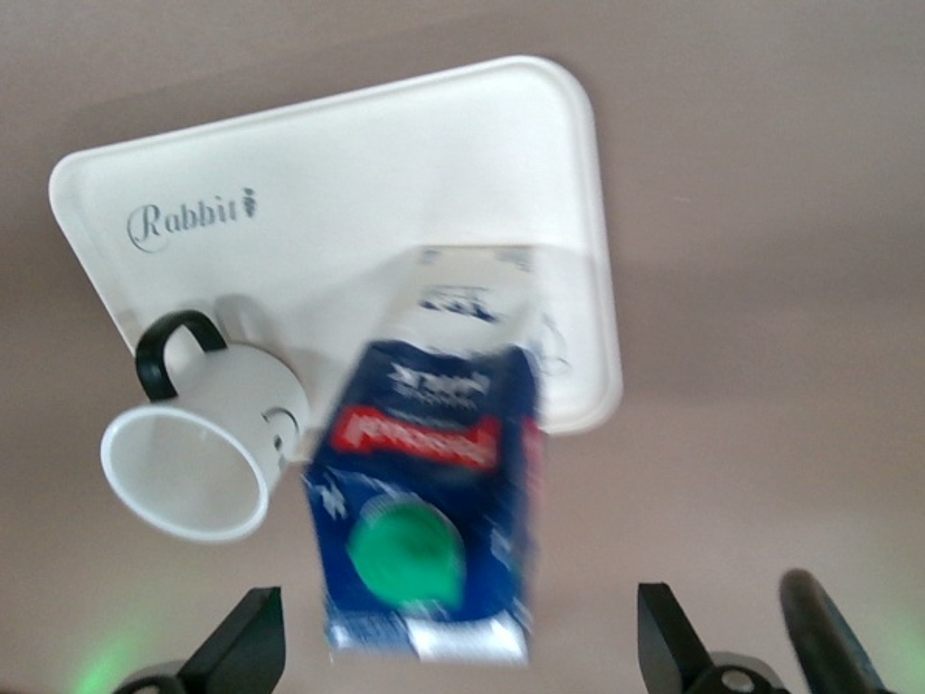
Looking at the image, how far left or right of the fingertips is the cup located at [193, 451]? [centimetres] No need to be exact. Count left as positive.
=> 17
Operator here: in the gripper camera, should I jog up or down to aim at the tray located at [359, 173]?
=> up
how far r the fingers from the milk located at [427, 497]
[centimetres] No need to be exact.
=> 3
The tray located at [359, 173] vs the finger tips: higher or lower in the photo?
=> higher
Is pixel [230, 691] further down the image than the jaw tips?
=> yes
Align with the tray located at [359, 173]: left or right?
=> left
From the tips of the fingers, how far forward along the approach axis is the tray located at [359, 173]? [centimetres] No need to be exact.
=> 18
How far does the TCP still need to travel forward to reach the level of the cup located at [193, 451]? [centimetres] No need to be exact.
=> 20
